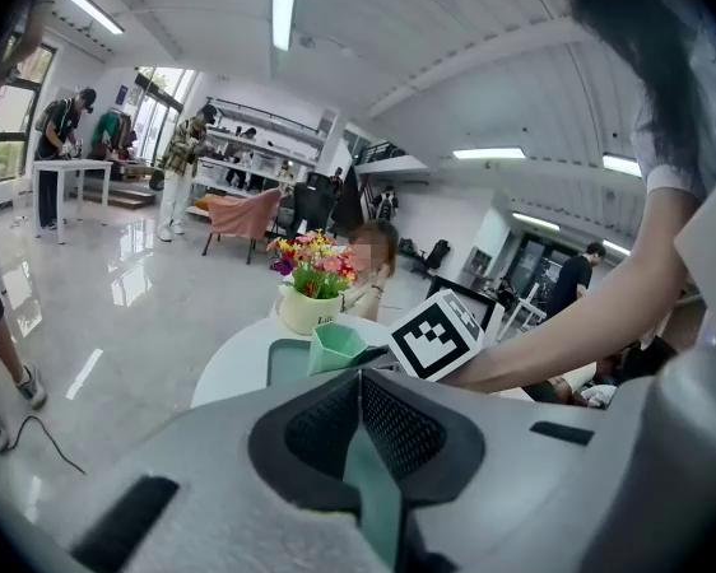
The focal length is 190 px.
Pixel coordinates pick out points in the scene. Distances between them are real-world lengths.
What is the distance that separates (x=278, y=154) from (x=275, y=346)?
3339mm

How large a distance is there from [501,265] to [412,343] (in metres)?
6.56

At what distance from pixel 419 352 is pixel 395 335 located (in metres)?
0.03

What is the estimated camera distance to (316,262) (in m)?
0.32

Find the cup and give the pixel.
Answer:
(334, 345)

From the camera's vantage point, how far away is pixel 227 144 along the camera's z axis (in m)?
2.33

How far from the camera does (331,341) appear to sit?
0.27 metres

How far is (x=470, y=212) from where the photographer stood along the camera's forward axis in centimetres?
424.0

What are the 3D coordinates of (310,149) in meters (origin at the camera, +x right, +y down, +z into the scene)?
(-0.875, -2.484, 2.971)

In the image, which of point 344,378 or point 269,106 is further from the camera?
point 269,106

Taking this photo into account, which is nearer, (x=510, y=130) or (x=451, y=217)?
(x=510, y=130)

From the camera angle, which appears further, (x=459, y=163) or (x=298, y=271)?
(x=459, y=163)

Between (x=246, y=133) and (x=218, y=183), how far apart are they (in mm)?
981

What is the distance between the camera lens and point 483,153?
6.893 ft

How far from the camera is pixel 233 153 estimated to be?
2414mm

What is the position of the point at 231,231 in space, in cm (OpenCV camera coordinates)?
(-132.3, -56.6, 174.7)

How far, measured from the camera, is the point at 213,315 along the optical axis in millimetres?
1142

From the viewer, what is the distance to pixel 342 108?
2670 mm
